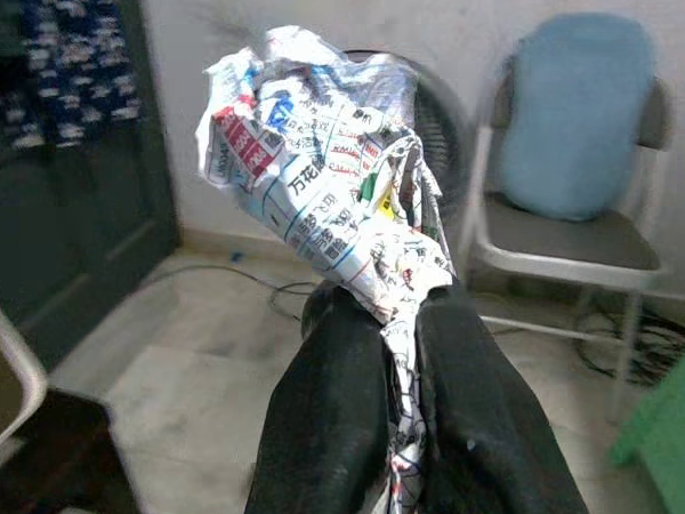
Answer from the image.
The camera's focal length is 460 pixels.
In this image, which is closer: pixel (162, 431) or pixel (220, 129)? Reply in plain English. That's pixel (220, 129).
Estimate depth: pixel (638, 66). Round it. Reply in plain English. 93 centimeters from the camera.
Looking at this photo, is pixel (365, 137) farther from the camera than pixel (361, 336)? Write 1 for yes and 0 for no. 1
So is pixel (421, 335) further from the camera than 12 centimeters, would you say? Write 1 for yes and 0 for no. 0
